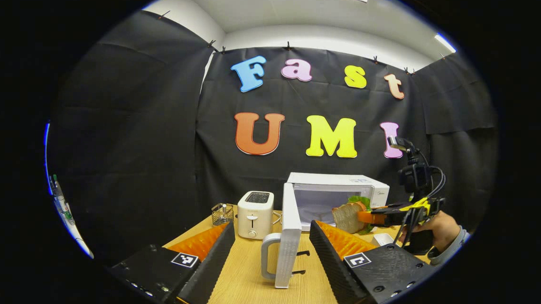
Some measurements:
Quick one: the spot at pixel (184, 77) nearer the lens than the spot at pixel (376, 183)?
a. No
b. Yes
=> a.
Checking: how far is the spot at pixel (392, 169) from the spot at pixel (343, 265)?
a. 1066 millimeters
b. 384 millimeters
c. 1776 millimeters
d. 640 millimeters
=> a.
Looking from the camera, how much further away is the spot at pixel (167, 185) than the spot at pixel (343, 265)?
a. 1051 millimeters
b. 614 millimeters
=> b.
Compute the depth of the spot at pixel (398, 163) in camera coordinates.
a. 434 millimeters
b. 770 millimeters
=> b.
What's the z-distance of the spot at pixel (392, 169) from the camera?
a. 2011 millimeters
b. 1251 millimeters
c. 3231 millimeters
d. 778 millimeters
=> d.
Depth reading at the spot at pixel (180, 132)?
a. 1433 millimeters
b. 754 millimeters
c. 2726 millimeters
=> b.
